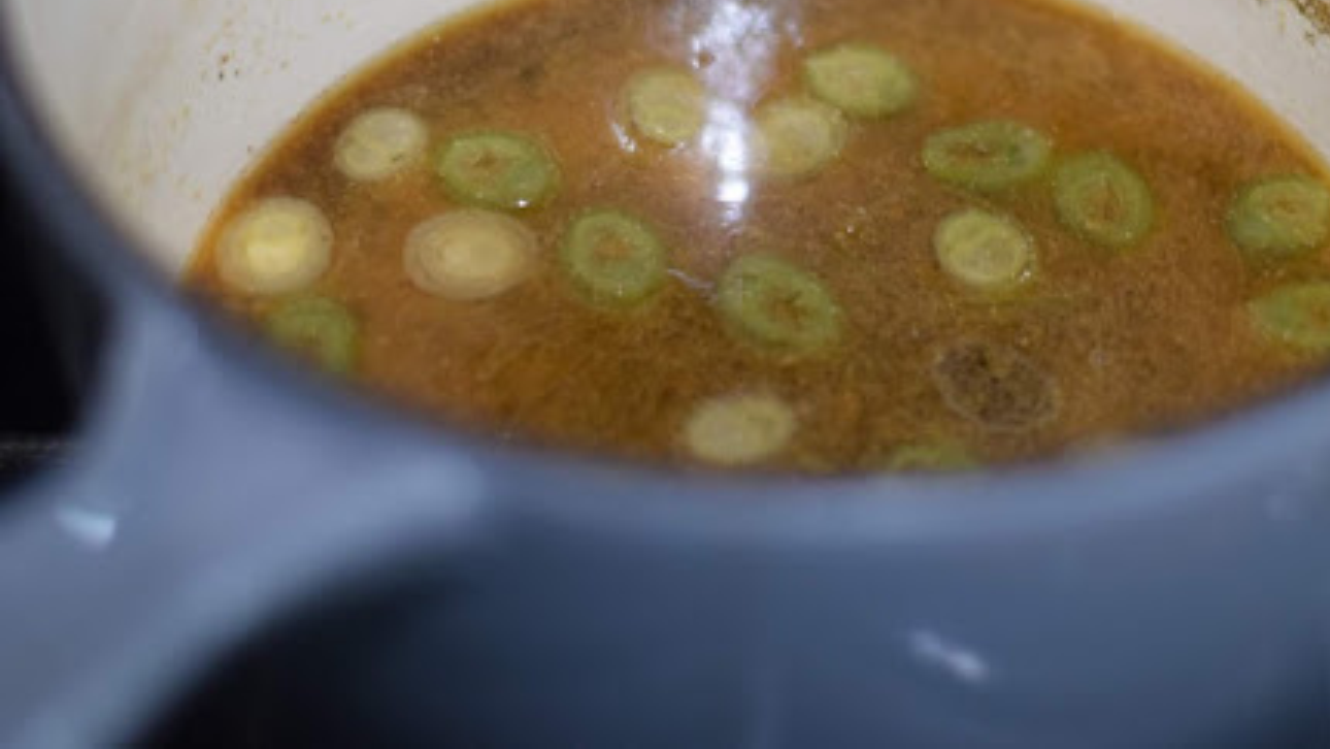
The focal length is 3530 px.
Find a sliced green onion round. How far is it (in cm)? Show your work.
Pixel: (777, 304)
Edge pixels: (722, 277), (836, 335)
Apparent span = √((836 - 722)² + (335 - 277)²) = 128 px
True span ≈ 1.5 cm
Distance from the camera = focal length · true span / apparent span = 3530 · 1.5 / 128 = 41.4 cm
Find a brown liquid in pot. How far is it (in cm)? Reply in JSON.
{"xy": [821, 227], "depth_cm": 43.9}
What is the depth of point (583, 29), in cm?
46.6
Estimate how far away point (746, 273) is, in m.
0.429
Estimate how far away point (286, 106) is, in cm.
44.6
